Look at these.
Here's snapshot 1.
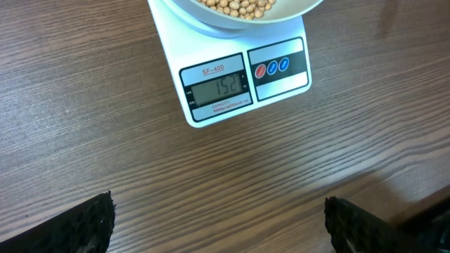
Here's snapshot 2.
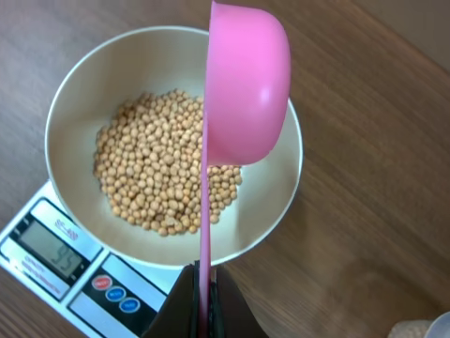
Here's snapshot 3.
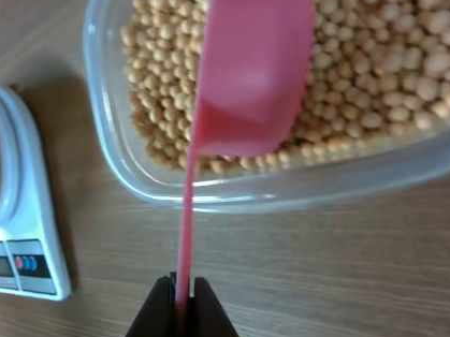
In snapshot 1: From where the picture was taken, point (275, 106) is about 27.2 cm away.
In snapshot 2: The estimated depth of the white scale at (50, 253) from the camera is 23.6 cm.
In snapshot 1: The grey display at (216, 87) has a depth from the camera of 23.2 cm.
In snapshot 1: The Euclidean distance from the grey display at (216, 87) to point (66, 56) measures 14.2 cm.
